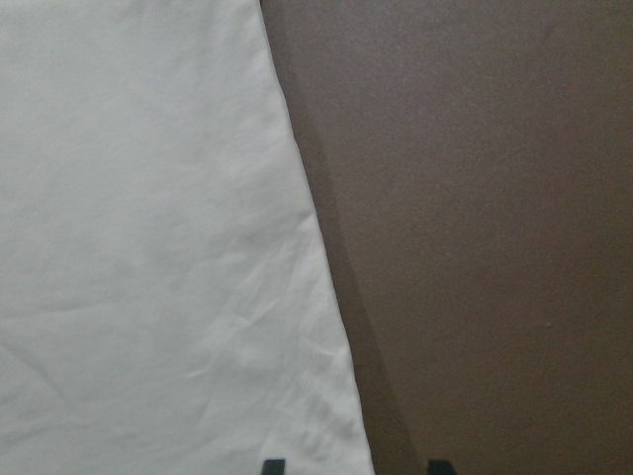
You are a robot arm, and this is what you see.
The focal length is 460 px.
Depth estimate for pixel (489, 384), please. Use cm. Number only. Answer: 16.9
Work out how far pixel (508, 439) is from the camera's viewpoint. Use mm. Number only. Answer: 163
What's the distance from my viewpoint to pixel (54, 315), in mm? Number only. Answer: 204
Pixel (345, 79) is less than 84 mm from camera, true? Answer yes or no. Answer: no
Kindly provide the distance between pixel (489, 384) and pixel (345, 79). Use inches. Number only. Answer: 5.6
